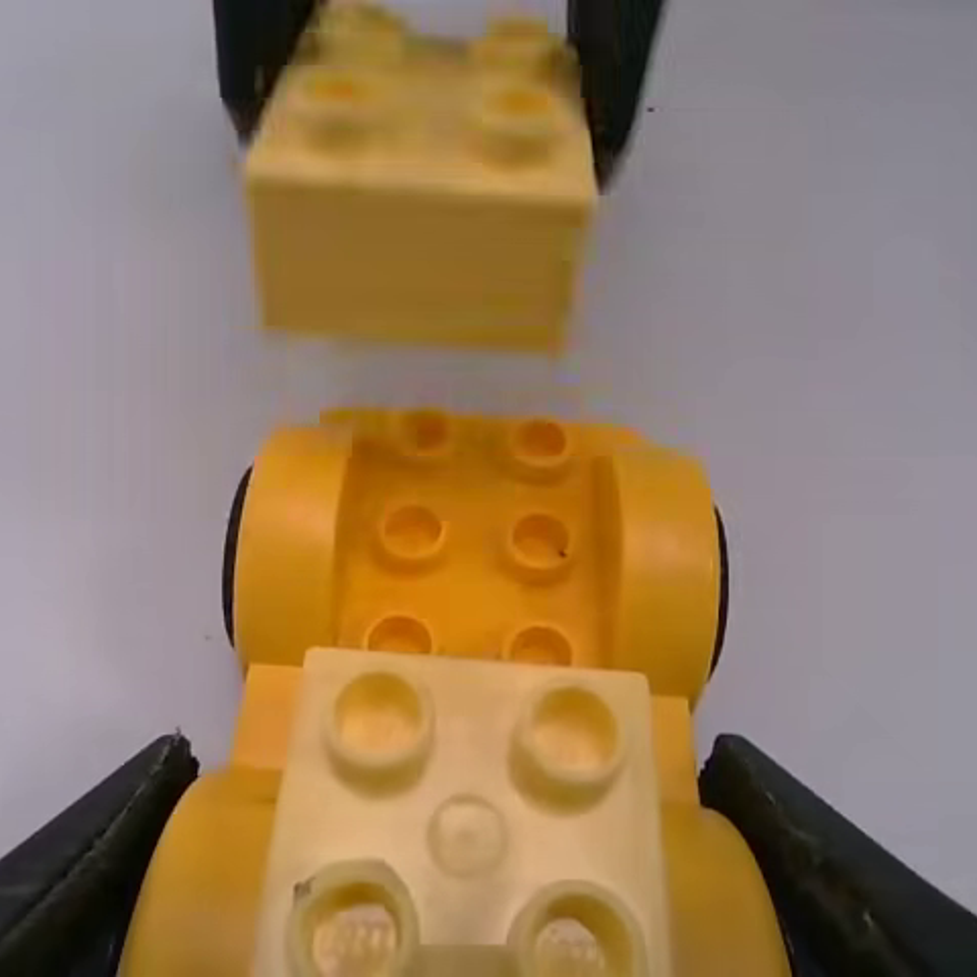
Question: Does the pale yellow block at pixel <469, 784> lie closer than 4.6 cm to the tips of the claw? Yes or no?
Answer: yes

